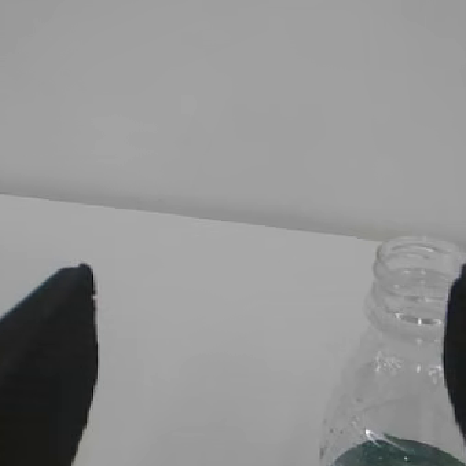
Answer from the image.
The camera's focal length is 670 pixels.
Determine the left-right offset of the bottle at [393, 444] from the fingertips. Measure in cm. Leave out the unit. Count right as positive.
+4.0
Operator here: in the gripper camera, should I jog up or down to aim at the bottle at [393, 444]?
down
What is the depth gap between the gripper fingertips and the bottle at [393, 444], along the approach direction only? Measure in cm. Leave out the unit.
5.1
